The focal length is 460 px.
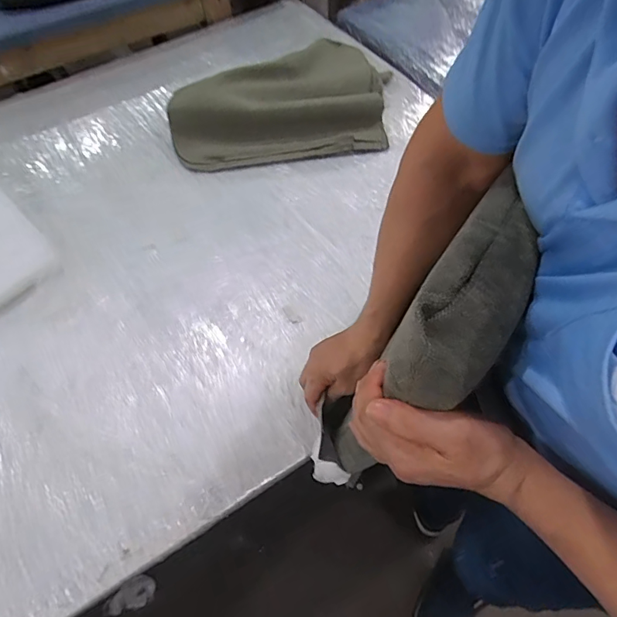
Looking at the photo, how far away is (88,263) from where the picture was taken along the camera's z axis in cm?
87.7

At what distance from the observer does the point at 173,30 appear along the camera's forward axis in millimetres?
1322

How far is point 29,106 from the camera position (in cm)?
114.2

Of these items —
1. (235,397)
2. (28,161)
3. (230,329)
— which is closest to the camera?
(235,397)

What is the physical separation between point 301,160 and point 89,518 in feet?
2.553

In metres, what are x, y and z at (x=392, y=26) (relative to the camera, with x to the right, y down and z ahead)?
(0.232, -0.778, 1.262)

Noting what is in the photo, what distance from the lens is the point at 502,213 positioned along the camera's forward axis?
1.162 feet

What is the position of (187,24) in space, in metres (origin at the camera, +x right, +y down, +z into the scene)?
(-0.355, -0.835, 1.343)

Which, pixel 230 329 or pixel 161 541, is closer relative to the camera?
pixel 161 541

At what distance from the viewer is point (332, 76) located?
3.539 ft

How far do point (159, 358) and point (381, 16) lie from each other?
3.756 feet

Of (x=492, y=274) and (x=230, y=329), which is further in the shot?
(x=230, y=329)

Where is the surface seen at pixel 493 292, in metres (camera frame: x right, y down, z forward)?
(0.130, -0.011, 0.321)

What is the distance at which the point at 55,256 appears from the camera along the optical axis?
87.3cm

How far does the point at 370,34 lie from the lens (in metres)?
1.245

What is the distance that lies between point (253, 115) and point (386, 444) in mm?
859

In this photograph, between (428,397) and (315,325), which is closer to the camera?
(428,397)

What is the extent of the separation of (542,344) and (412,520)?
3.289 ft

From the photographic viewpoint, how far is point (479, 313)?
313mm

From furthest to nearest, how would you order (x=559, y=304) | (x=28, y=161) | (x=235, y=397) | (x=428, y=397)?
(x=28, y=161) > (x=235, y=397) > (x=428, y=397) > (x=559, y=304)

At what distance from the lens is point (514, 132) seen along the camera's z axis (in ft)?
1.134

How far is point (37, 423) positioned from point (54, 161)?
0.689 m

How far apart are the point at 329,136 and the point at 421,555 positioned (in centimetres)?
102.9
